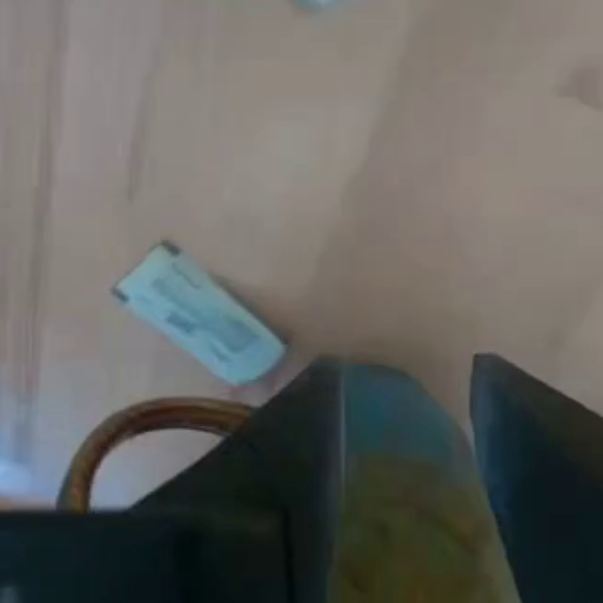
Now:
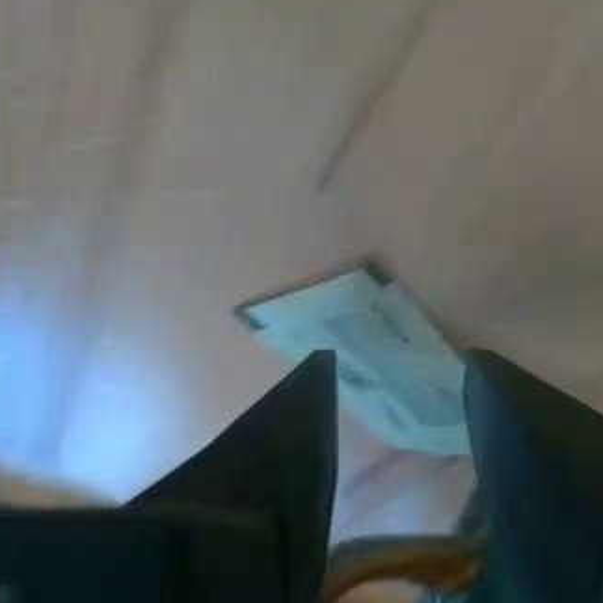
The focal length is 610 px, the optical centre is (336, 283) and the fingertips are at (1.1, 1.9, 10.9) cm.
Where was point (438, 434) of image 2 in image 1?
[245, 359]
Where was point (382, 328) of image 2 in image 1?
[184, 282]
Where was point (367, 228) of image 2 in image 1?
[161, 219]
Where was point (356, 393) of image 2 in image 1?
[189, 337]
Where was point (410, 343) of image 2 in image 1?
[200, 288]
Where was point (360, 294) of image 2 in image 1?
[165, 262]
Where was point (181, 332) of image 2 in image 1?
[85, 314]
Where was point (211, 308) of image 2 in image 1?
[95, 290]
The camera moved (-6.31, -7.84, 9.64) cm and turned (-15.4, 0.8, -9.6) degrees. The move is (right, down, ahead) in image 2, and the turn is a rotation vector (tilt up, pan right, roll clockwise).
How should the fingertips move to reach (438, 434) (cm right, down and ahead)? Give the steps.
Match in image 1: (245, 359)
Lens distortion: small
With the camera's turn undone = (245, 359) rotated by (15.4, -0.8, 9.6) degrees = (238, 178)
Disparity in y = 178 - 434 = -256 px
Pixels from centre = 178 - 283 = -105 px
Depth = (focal length × move down - pixels from centre × move ahead) / disparity = (610 × (-7.84) - (-105) × 9.64) / (-256) = (-4782.4 - (-1012.2)) / (-256) = -3770.2 / (-256) = 14.7 cm
Right of the camera = (x - centre x) × depth / focal length = (438 - 336) × 14.7 / 610 = 2.5 cm
Down from the camera = (y - centre y) × depth / focal length = (434 - 283) × 14.7 / 610 = 3.6 cm
Offset = (right, down, depth) - fingertips = (2.5, 3.6, 14.7) - (1.1, 1.9, 10.9) = (1.4, 1.7, 3.8) cm
Between the fingers? no
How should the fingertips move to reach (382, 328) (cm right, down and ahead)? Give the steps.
Match in image 1: (184, 282)
Lens distortion: small
With the camera's turn undone = (184, 282) rotated by (15.4, -0.8, 9.6) degrees = (185, 86)
Disparity in y = 86 - 328 = -242 px
Pixels from centre = 86 - 283 = -197 px
Depth = (focal length × move down - pixels from centre × move ahead) / disparity = (610 × (-7.84) - (-197) × 9.64) / (-242) = (-4782.4 - (-1899.08)) / (-242) = -2883.32 / (-242) = 11.9 cm
Right of the camera = (x - centre x) × depth / focal length = (382 - 336) × 11.9 / 610 = 0.9 cm
Down from the camera = (y - centre y) × depth / focal length = (328 - 283) × 11.9 / 610 = 0.9 cm
Offset = (right, down, depth) - fingertips = (0.9, 0.9, 11.9) - (1.1, 1.9, 10.9) = (-0.2, -1.0, 1.0) cm
Between the fingers? maybe
